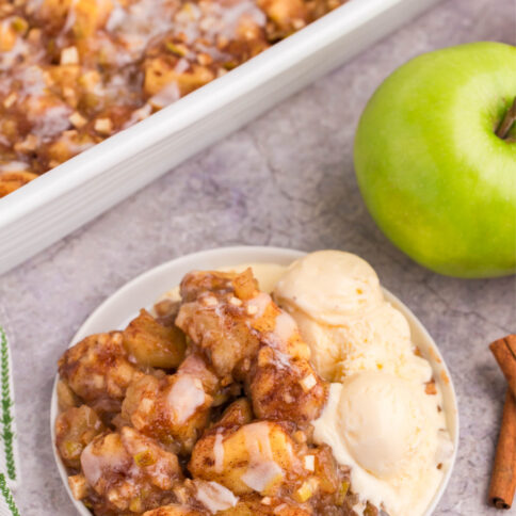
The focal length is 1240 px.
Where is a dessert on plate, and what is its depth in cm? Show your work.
Pixel: (254, 402)
Edges: (59, 415), (436, 389)
Size in the image = √((436 - 59)² + (415 - 389)²) = 378 px
Actual size ≈ 13.5 cm
Distance from the camera = focal length · actual size / size in the image = 1240 · 13.5 / 378 = 44.3 cm
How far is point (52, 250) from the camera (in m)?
0.52
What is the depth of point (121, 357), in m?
0.45
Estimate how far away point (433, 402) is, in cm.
47.1
